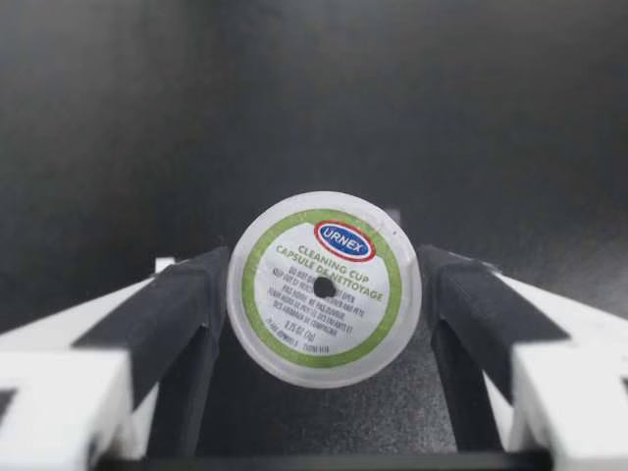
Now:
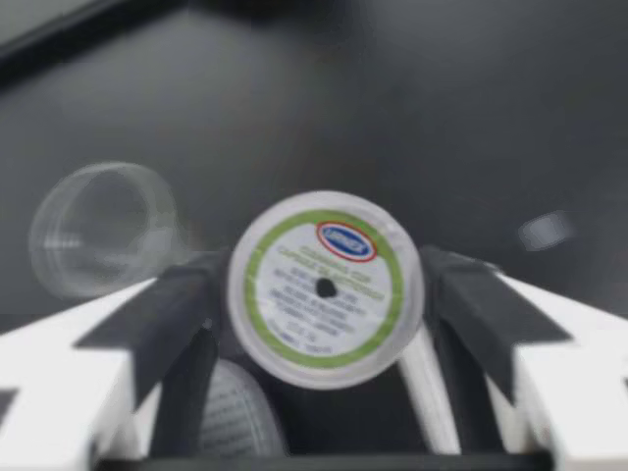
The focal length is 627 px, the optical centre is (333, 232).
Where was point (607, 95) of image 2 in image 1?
[491, 109]
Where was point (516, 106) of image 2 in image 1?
[390, 86]
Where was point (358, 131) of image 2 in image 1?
[194, 49]
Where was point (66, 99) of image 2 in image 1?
out of view
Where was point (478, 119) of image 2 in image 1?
[343, 85]
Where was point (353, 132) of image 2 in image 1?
[188, 48]
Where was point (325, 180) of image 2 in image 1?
[130, 90]
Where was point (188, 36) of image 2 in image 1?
out of view
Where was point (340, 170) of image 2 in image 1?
[154, 85]
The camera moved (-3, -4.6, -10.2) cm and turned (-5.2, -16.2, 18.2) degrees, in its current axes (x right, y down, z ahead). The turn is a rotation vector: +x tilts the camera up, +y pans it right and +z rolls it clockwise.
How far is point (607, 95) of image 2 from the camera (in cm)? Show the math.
In image 1: (491, 109)
Lens distortion: small
Corrected for the turn = (491, 109) rotated by (5.2, 16.2, -18.2) degrees = (638, -49)
Shift in y = -49 - 95 = -144 px
Pixels from centre = -49 - 232 = -281 px
Depth = (focal length * move down - pixels from centre * move ahead) / shift = (627 * (-4.6) - (-281) * (-10.2)) / (-144) = (-2884.2 - 2866.2) / (-144) = -5750.4 / (-144) = 39.9 cm
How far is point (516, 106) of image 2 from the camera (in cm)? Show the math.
In image 1: (390, 86)
Lens distortion: small
Corrected for the turn = (390, 86) rotated by (5.2, 16.2, -18.2) degrees = (516, -26)
Shift in y = -26 - 106 = -132 px
Pixels from centre = -26 - 232 = -258 px
Depth = (focal length * move down - pixels from centre * move ahead) / shift = (627 * (-4.6) - (-258) * (-10.2)) / (-132) = (-2884.2 - 2631.6) / (-132) = -5515.8 / (-132) = 41.8 cm
